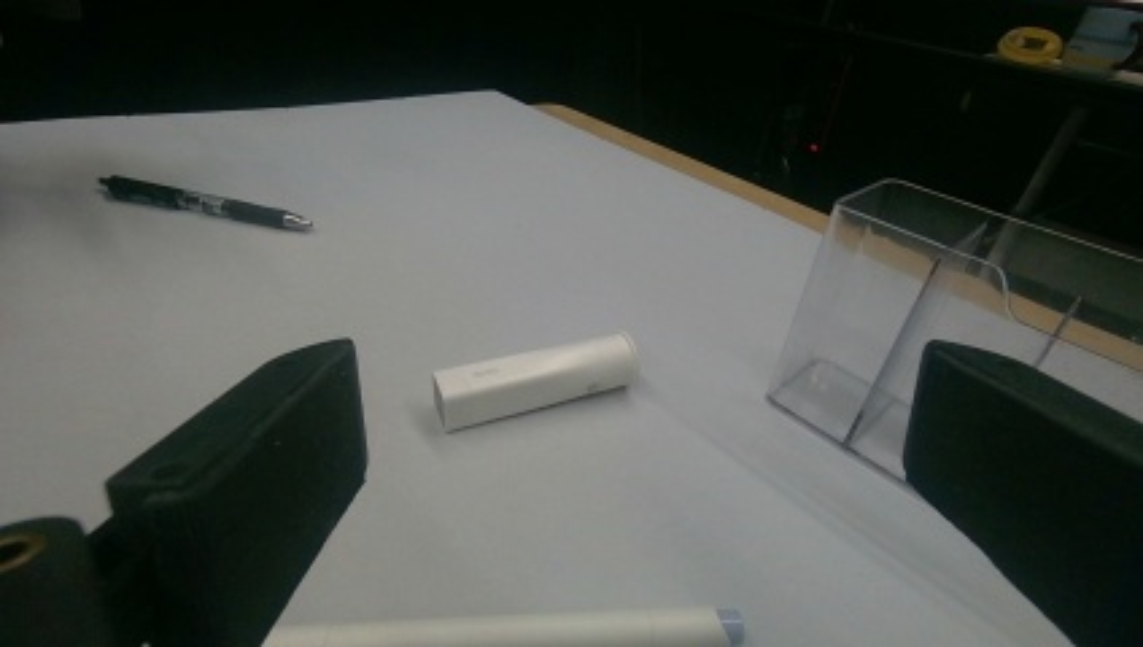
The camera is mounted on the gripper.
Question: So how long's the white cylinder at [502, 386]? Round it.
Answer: around 0.09 m

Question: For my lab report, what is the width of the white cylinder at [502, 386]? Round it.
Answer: Looks like 0.02 m.

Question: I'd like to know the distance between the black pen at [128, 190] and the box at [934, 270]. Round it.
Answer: Around 0.45 m, point to point.

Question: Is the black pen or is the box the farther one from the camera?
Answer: The black pen lies farther out.

